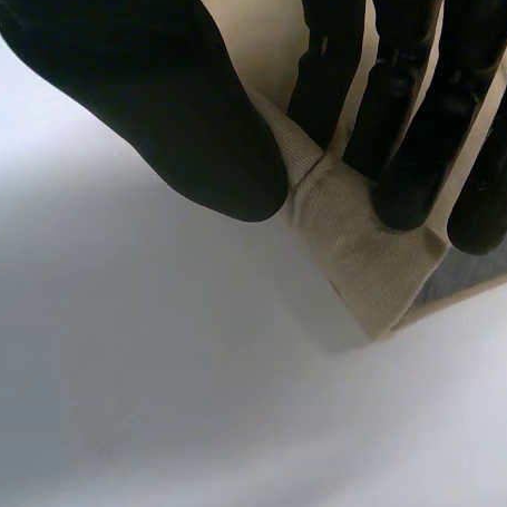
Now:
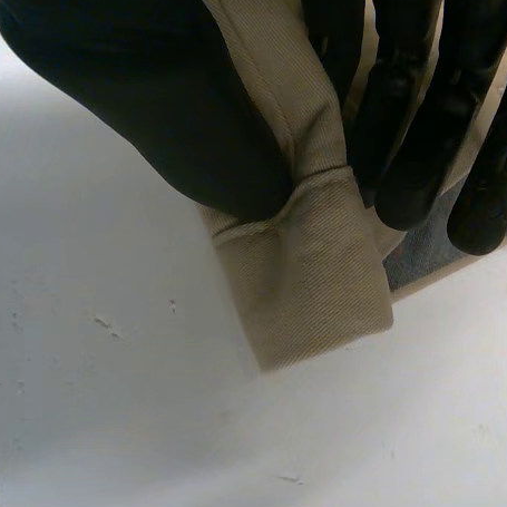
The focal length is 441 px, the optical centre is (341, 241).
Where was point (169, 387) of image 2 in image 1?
[259, 400]
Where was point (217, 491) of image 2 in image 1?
[299, 489]
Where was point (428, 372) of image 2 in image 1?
[476, 388]
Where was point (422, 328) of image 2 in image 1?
[470, 348]
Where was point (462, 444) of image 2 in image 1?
out of view
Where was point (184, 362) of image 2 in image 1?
[270, 379]
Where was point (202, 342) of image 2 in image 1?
[284, 362]
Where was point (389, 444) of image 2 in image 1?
[443, 451]
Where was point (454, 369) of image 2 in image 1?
[499, 385]
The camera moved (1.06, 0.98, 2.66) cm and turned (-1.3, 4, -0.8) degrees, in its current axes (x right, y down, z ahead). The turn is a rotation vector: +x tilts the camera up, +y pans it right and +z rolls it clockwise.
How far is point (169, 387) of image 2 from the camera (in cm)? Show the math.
Same point in image 1: (259, 400)
Lens distortion: small
With the camera's turn undone = (259, 400) rotated by (1.3, -4, 0.8) degrees = (225, 390)
Shift in x = 225 - 169 = 56 px
Pixels from centre = 225 - 341 = -116 px
Depth = (focal length * move right - pixels from centre * move ahead) / shift = (441 * 1.06 - (-116) * 2.66) / 56 = (467.46 - (-308.56)) / 56 = 776.02 / 56 = 13.9 cm
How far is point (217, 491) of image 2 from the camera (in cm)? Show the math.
Same point in image 1: (299, 489)
Lens distortion: small
With the camera's turn undone = (299, 489) rotated by (1.3, -4, 0.8) degrees = (265, 477)
Shift in x = 265 - 217 = 48 px
Pixels from centre = 265 - 341 = -76 px
Depth = (focal length * move right - pixels from centre * move ahead) / shift = (441 * 1.06 - (-76) * 2.66) / 48 = (467.46 - (-202.16)) / 48 = 669.62 / 48 = 14.0 cm
